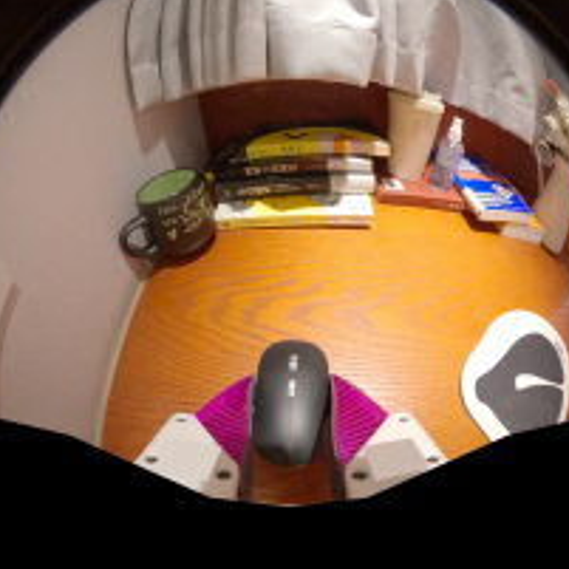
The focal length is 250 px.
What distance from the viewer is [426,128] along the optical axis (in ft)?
0.874

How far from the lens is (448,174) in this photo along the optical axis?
0.303m

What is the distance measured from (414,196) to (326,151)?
15.4 cm

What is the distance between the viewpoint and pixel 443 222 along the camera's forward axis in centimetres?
31.9

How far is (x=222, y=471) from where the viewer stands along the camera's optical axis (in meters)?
0.066

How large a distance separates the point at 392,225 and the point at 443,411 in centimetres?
25.2

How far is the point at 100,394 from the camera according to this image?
0.188 metres

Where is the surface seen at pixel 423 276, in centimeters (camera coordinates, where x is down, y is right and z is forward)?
(-1.0, 16.4, 26.1)

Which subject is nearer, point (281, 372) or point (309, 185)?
point (281, 372)

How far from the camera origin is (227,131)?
41.9cm

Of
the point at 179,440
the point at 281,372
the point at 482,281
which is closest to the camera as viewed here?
the point at 179,440

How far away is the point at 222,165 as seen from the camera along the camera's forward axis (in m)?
0.326

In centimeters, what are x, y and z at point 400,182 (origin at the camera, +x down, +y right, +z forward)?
(-16.7, 18.9, 34.9)

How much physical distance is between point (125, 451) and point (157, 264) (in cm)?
24.6

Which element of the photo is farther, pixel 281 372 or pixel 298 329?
pixel 298 329

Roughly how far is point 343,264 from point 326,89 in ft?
1.111

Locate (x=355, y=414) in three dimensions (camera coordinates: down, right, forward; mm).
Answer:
(63, 34, 105)

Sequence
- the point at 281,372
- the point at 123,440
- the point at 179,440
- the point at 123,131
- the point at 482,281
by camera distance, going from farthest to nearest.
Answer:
the point at 482,281 → the point at 123,131 → the point at 123,440 → the point at 281,372 → the point at 179,440

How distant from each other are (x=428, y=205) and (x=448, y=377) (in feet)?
0.904

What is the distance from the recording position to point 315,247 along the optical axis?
30.2cm

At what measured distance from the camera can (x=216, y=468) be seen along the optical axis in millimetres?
65

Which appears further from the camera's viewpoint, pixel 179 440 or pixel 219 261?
pixel 219 261

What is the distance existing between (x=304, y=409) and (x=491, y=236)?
40.6 centimetres
